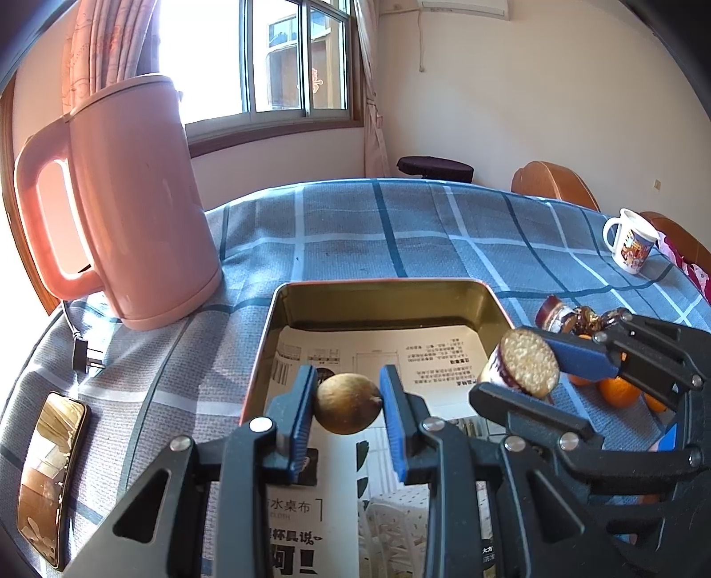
Between point column 349, row 172 and the small round brownish fruit seen at column 349, row 403, the distance is 2168 mm.
The pink kettle seen at column 133, row 200 and the metal tray seen at column 386, row 286 sit about 219 mm from each other.
From the lens, the metal tray seen at column 386, row 286 is about 188 mm away.
The distance between the lens and the small round brownish fruit seen at column 349, row 403 is 96 mm.
The direct distance between point column 227, row 447 and point column 390, row 156 works out to 2649 mm.
In terms of distance to the camera, between point column 435, row 138 and the pink kettle seen at column 133, row 200 the larger belongs to point column 435, row 138.
The range from the camera to point column 227, row 447 is 64 mm.
